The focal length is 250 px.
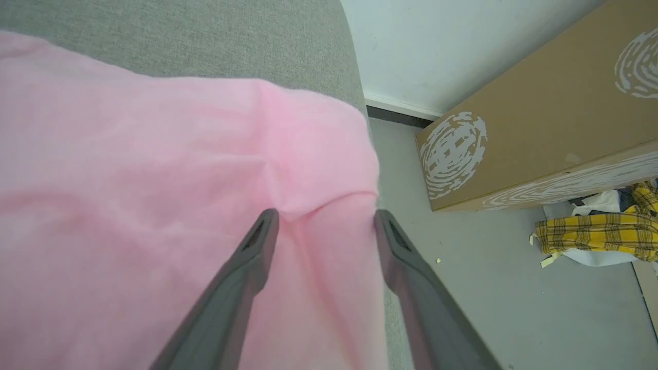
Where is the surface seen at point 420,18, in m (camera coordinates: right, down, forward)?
(0.172, -0.305, 0.458)

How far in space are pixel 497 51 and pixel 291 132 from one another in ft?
2.016

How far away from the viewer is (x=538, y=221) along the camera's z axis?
0.936 metres

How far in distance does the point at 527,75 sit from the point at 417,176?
0.343 metres

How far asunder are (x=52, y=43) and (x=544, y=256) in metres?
1.242

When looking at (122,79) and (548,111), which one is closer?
(122,79)

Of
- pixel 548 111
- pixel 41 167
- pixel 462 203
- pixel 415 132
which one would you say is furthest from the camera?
pixel 415 132

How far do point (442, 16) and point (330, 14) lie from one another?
300mm

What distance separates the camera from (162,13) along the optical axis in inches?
6.41

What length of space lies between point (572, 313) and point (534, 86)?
33.98 inches

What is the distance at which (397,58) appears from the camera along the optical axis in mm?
544

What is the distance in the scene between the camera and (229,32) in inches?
7.27

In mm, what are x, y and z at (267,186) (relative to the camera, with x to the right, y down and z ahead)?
(-33, 1, 137)

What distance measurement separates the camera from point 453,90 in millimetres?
659

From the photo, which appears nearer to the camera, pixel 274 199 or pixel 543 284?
pixel 274 199

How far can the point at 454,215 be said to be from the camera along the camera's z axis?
0.760 meters

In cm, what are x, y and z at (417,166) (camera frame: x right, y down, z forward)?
(26.6, -5.2, 75.2)

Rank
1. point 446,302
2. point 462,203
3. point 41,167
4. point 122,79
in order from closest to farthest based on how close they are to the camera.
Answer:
point 446,302, point 41,167, point 122,79, point 462,203

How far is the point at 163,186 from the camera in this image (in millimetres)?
118

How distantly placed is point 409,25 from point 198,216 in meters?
0.518

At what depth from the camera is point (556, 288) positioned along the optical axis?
0.856 meters

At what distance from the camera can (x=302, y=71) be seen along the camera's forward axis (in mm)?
208

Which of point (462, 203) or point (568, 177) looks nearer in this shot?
point (568, 177)
